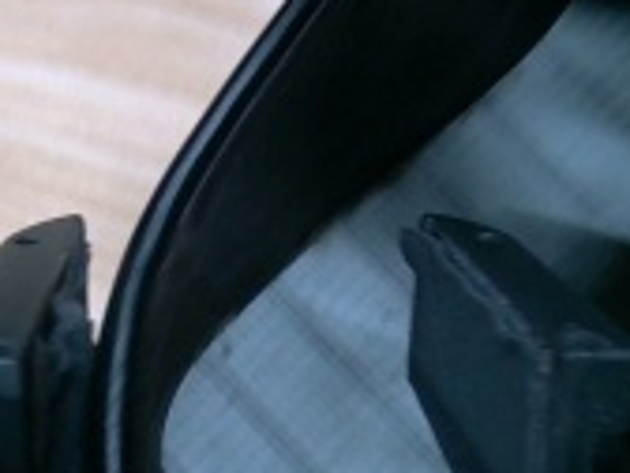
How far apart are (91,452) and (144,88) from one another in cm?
10.3

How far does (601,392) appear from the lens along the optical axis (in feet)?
0.236

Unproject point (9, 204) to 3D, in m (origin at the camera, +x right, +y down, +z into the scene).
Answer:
(-0.065, -0.007, 0.165)

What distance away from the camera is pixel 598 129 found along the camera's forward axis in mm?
152

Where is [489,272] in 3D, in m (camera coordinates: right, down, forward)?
(0.017, 0.004, 0.086)

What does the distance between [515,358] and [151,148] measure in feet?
0.351

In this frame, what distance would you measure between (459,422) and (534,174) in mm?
74

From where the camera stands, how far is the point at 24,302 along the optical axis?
0.077m

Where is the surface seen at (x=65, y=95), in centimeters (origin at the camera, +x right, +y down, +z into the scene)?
(-5.3, -3.0, 16.8)

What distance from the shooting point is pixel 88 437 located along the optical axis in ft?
0.265

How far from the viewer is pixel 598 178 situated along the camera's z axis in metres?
0.150

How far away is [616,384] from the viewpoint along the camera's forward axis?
7.2 centimetres

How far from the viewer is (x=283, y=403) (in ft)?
0.481

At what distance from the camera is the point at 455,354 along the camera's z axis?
0.089m

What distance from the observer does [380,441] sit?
0.142m
